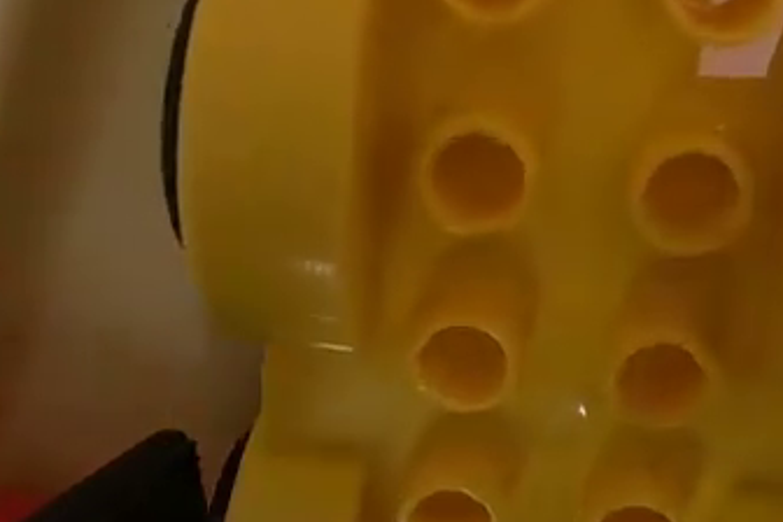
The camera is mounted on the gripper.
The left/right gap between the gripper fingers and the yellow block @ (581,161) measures 0.4cm to the right.
